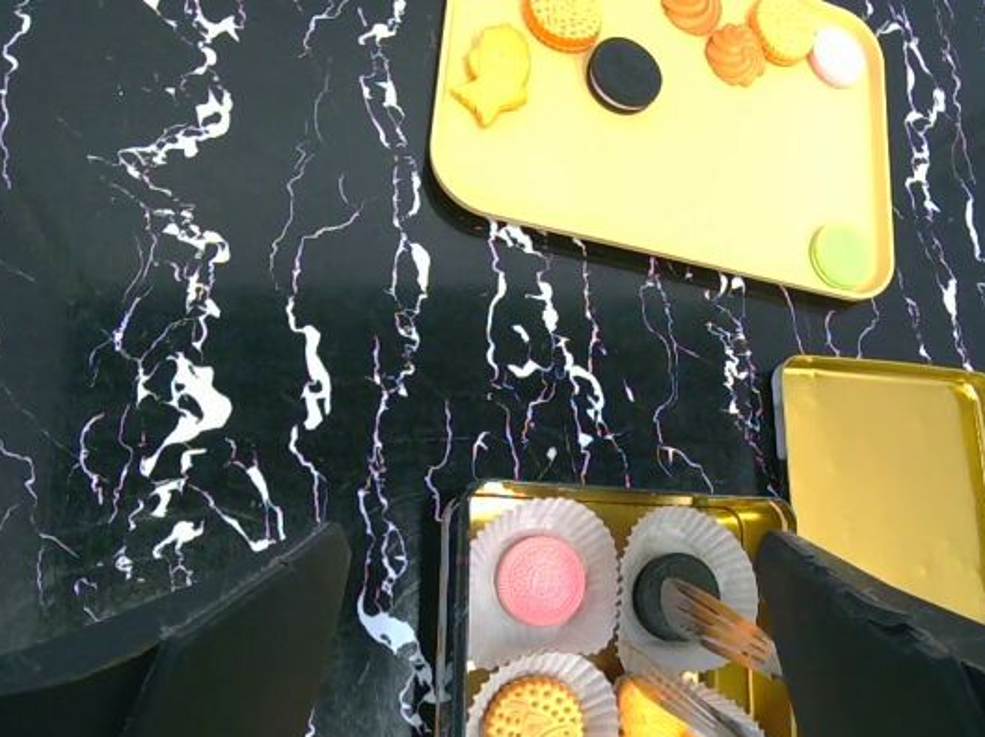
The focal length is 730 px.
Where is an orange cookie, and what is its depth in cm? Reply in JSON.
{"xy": [535, 717], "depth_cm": 33.9}
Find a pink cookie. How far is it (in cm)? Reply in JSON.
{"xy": [540, 572], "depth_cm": 35.8}
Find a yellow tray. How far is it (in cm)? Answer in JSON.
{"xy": [721, 177], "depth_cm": 45.7}
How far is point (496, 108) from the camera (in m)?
0.40
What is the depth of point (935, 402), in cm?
48.2
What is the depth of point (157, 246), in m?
0.34
